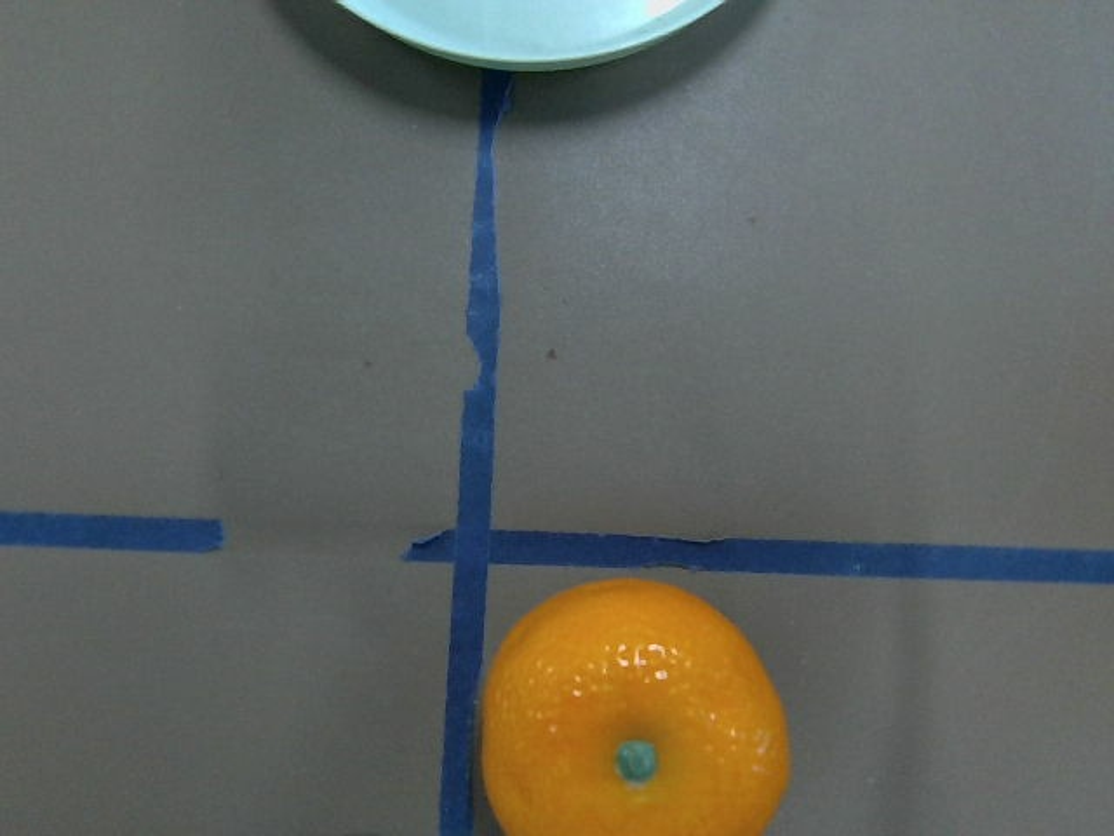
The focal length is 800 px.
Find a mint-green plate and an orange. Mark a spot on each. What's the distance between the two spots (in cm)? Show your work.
Mint-green plate: pixel (484, 33), depth ≈ 24.2 cm
Orange: pixel (632, 718), depth ≈ 17.7 cm
Offset across the image ≈ 18.6 cm
Depth offset = 24.2 - 17.7 = 6.5 cm
Total distance = sqrt(offset across the image^2 + depth offset^2) = sqrt(18.6^2 + 6.5^2) = 19.7 cm
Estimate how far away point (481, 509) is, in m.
0.235
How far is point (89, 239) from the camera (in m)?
0.243
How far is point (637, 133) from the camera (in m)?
0.249
